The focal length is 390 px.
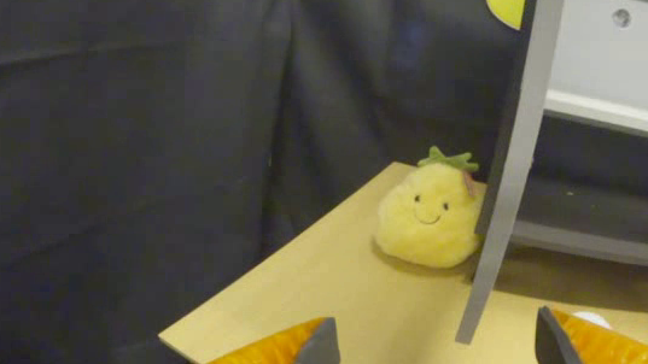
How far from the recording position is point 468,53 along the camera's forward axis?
0.805 meters

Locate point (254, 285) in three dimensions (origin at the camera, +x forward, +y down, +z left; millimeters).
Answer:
(560, 175, 112)

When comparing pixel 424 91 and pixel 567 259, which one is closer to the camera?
pixel 567 259

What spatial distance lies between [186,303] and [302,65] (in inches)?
34.63

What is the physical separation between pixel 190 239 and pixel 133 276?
0.705 ft

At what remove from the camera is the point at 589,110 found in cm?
36.6

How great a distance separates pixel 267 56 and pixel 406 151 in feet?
1.586

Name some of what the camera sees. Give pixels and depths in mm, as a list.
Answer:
- yellow plush toy [430, 215]: 564 mm

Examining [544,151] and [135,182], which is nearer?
[544,151]

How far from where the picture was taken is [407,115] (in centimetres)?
95.5

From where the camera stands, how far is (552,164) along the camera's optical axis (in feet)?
2.139

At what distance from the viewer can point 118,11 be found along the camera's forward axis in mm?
684

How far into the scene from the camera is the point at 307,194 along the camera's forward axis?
4.036ft

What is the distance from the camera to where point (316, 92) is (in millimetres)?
1067

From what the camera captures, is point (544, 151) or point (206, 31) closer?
point (544, 151)

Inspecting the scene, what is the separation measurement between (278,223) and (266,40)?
66.4 centimetres

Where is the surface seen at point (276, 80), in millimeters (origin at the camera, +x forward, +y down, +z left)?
(1077, -324, 146)

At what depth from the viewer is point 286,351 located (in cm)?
13.0
